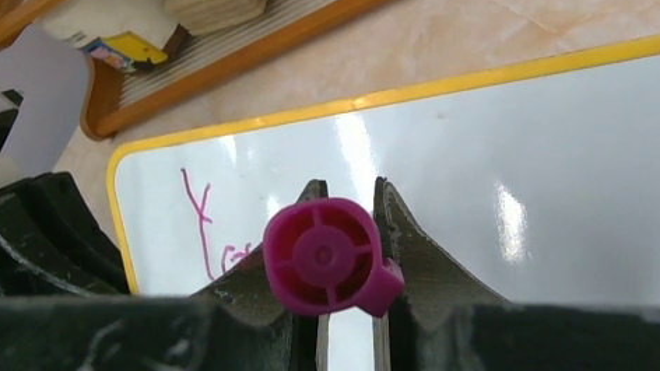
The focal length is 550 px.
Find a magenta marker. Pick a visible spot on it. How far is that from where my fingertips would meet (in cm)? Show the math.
Where the fingertips would meet: at (356, 192), depth ≈ 14.9 cm
Magenta marker: at (326, 258), depth ≈ 7.6 cm
Forward = object depth - fingertip depth = 7.6 - 14.9 = -7.3 cm
Right of the fingertips ≈ -0.2 cm
Down from the fingertips ≈ -0.1 cm
Total distance = √(forward² + right² + down²) = √((-7.3)² + (-0.2)² + (-0.1)²) = 7.3 cm
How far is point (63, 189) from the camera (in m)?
0.32
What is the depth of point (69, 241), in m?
0.31
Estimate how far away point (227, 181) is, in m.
0.25
